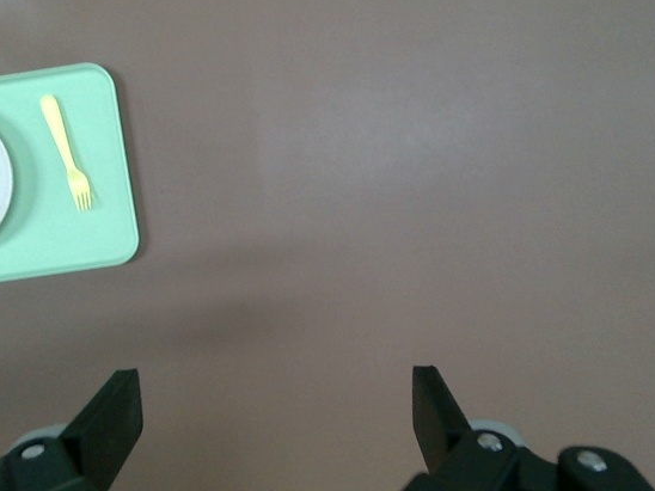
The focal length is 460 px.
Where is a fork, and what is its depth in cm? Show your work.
Pixel: (66, 151)
Endpoints: (47, 94), (87, 209)
Size in the image = √((87 − 47)² + (209 − 94)²) = 122 px
Physical size ≈ 16.0 cm
Depth = focal length × physical size / size in the image = 460 × 16.0 / 122 = 60.3 cm
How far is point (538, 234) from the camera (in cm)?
60.7
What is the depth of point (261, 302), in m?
0.62
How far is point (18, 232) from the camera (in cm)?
61.6
